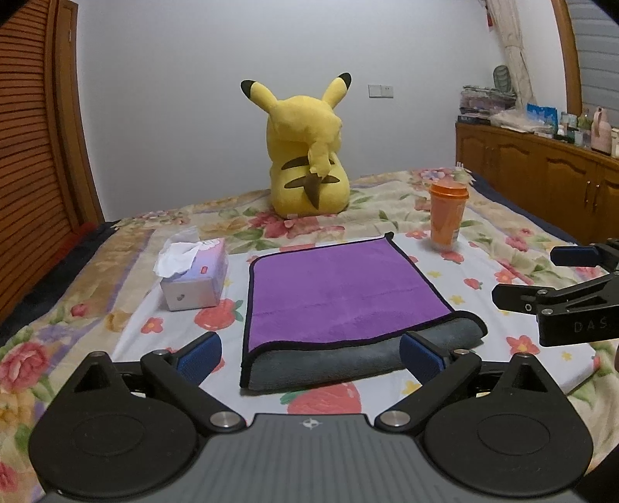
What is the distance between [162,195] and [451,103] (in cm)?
210.0

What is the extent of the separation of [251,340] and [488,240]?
0.59 m

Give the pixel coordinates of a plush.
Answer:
[307,154]

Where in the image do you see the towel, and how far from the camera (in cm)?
(340, 288), 46.1 cm

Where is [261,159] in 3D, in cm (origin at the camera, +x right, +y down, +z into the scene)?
(-31.4, -67.2, 168.2)

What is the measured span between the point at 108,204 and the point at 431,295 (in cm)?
204.2

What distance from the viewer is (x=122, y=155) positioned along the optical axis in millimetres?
1470

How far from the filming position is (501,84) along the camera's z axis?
1.48 m

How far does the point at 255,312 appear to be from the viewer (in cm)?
42.1

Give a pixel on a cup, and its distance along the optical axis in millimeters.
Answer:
(448, 213), 505 millimeters

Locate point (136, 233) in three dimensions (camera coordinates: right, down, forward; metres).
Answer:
(-0.552, -0.107, 0.780)

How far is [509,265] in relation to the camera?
1.687 ft

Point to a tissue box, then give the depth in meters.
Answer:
(193, 276), 0.422 meters

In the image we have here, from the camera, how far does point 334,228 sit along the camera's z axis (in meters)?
0.74

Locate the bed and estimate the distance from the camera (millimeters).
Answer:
(96, 271), 571 millimeters

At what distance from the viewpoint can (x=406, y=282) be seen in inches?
18.06

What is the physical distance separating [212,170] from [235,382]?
162.6 cm

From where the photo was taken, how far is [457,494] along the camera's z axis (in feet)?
0.11

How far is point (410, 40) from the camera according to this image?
4.604 ft

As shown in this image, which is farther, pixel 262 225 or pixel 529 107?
pixel 529 107

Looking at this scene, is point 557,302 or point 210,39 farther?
point 210,39
